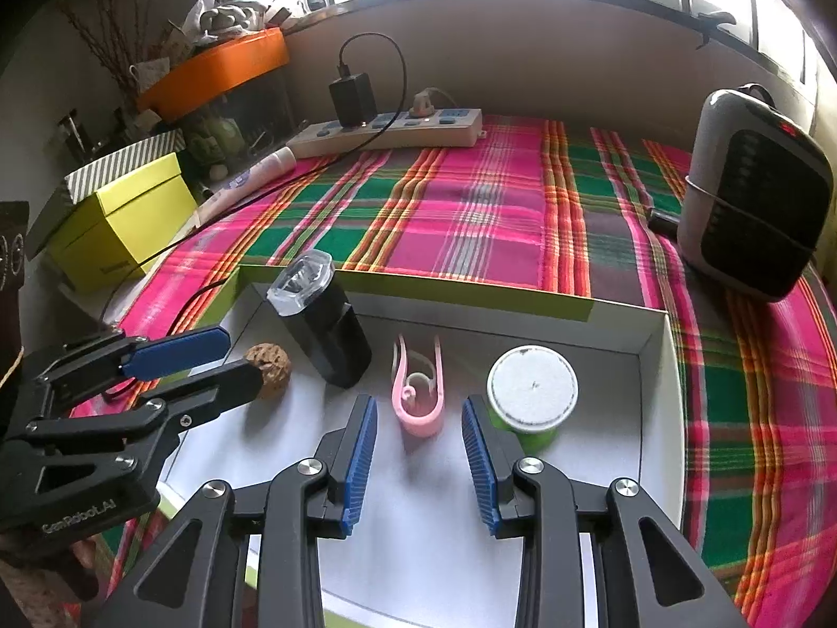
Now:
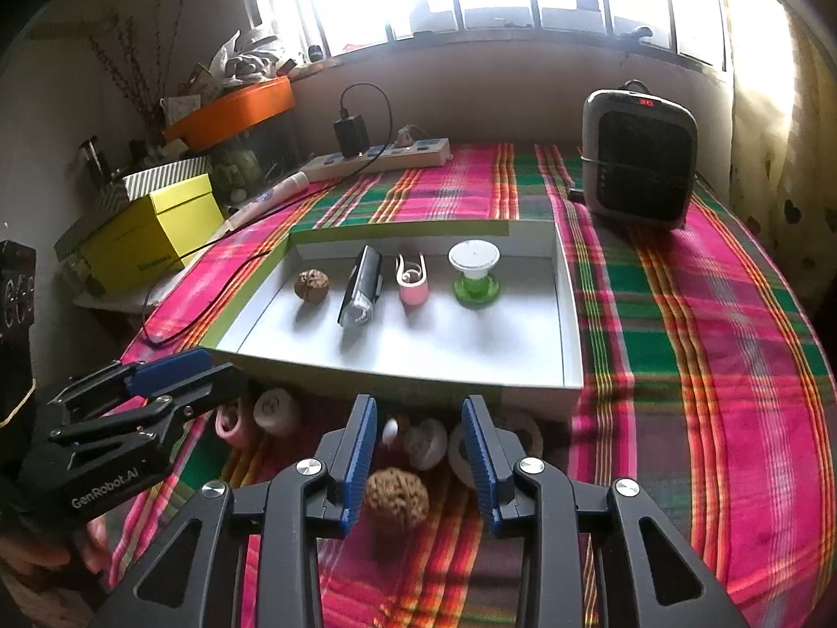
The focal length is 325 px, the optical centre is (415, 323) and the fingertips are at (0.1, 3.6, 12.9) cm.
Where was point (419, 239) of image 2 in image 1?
[437, 304]
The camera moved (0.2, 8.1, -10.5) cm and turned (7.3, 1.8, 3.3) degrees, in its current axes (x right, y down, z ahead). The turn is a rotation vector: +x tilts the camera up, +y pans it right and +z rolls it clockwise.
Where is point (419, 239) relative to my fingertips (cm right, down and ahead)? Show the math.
Same point in image 1: (437, 304)
Lens distortion: small
Corrected for the turn = (437, 304) rotated by (-7.3, -1.8, -3.3) degrees = (427, 345)
Shift in y = 345 - 239 = 106 px
Pixels from centre = 345 - 323 = 22 px
Depth = (focal length × move down - pixels from centre × move ahead) / shift = (325 × 8.1 - 22 × (-10.5)) / 106 = (2632.5 - (-231)) / 106 = 2863.5 / 106 = 27.0 cm
Right of the camera = (x - centre x) × depth / focal length = (419 - 415) × 27.0 / 325 = 0.3 cm
Down from the camera = (y - centre y) × depth / focal length = (239 - 323) × 27.0 / 325 = -7.0 cm
Offset = (right, down, depth) - fingertips = (0.3, -7.0, 27.0) - (0.1, 3.6, 12.9) = (0.2, -10.6, 14.1) cm
If I closed now, would that point be between the fingertips? no
